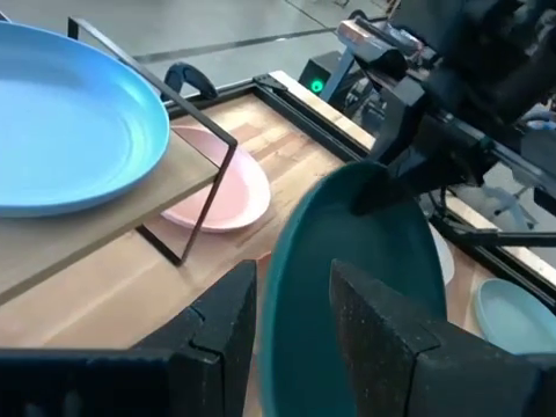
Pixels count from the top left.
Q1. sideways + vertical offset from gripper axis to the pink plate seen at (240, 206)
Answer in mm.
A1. left by 45, then down by 119

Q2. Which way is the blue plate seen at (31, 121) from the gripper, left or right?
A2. left

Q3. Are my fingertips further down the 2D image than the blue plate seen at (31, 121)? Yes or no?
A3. yes

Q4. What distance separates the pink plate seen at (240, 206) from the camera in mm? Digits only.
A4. 531

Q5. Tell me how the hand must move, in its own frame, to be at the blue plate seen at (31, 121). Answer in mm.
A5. left by 171, then up by 26, then forward by 166

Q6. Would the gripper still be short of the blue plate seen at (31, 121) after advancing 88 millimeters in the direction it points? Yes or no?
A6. yes

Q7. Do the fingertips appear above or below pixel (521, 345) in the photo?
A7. above

